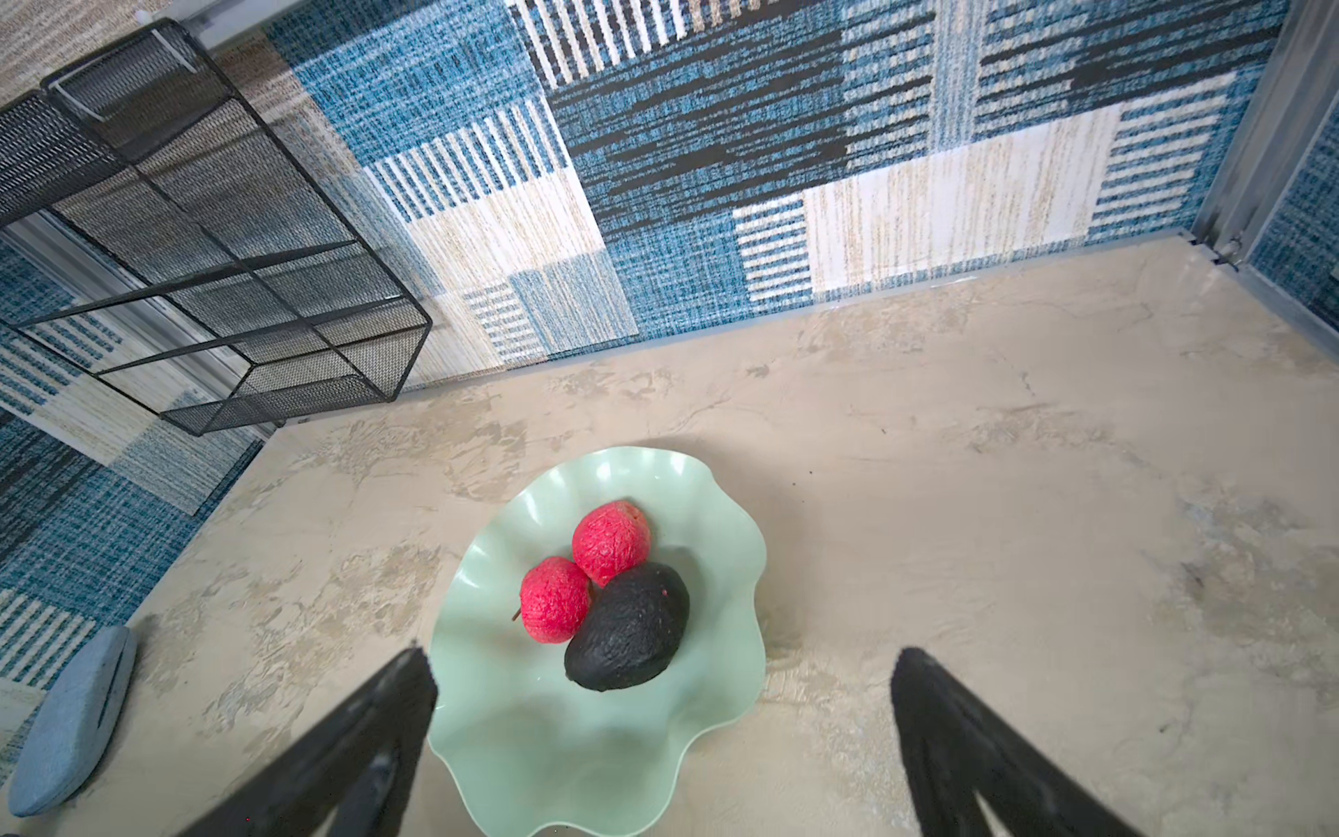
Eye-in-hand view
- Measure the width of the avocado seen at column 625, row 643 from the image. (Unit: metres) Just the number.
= 0.059
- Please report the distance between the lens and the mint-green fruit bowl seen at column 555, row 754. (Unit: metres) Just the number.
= 0.293
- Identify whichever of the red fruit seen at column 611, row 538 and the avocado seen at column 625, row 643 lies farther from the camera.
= red fruit
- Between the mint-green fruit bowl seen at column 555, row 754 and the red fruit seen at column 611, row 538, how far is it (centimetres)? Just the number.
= 12.6
